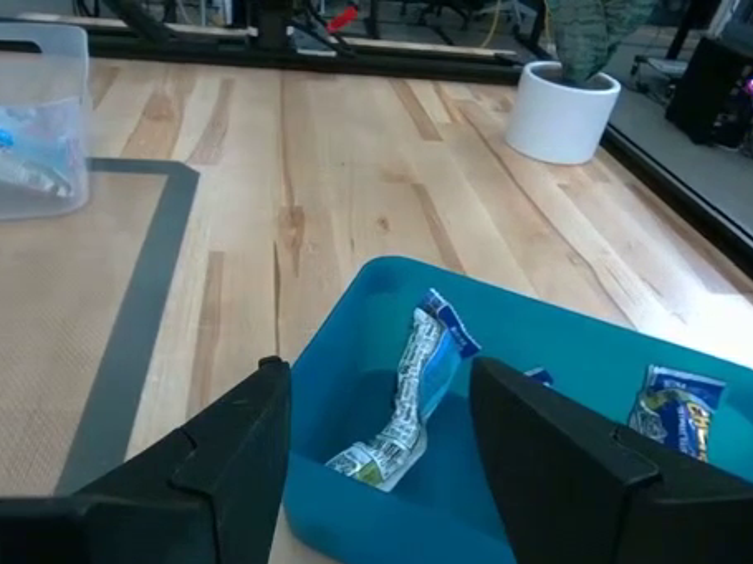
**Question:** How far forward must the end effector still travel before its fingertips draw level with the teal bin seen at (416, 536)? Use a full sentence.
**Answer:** Depth-wise, along the approach, the teal bin seen at (416, 536) lies in front of the fingers by 1.6in.

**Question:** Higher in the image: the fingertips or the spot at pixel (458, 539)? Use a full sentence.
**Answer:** In the image, the fingertips appear higher than the spot at pixel (458, 539).

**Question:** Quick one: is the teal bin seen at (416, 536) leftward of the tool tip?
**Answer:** no

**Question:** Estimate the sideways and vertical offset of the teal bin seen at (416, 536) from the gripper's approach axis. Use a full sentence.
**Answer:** To line the gripper up with the teal bin seen at (416, 536) in its own frame, it should move 0.6in right and 3.1in down.

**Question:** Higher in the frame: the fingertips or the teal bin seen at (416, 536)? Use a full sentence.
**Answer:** In the frame, the fingertips appear higher than the teal bin seen at (416, 536).

